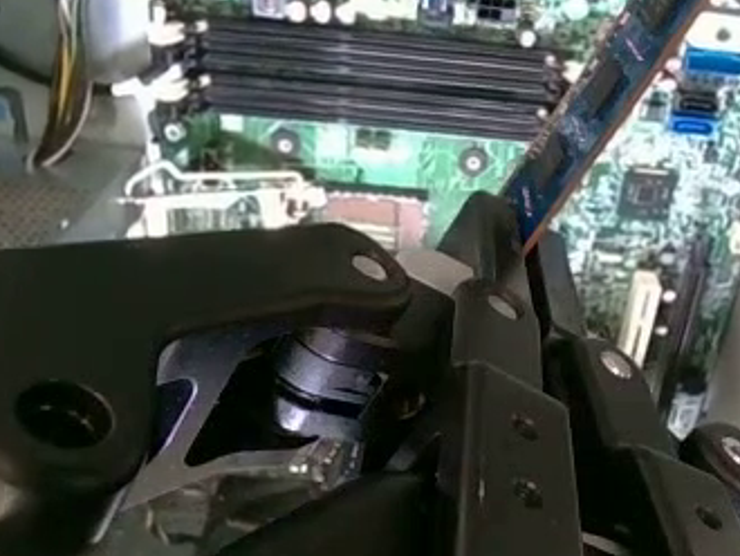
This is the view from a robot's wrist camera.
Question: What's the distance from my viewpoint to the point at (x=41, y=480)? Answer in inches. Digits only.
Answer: 2.6

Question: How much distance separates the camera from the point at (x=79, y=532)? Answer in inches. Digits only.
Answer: 2.8

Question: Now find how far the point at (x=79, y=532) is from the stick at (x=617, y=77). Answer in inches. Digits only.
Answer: 4.2

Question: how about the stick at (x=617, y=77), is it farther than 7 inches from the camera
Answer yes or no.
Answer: no

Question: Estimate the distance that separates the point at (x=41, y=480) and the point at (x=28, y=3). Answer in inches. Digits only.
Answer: 12.9

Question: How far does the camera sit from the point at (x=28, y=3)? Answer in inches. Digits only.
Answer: 13.8

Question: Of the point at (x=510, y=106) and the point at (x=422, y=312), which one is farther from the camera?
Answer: point at (x=510, y=106)

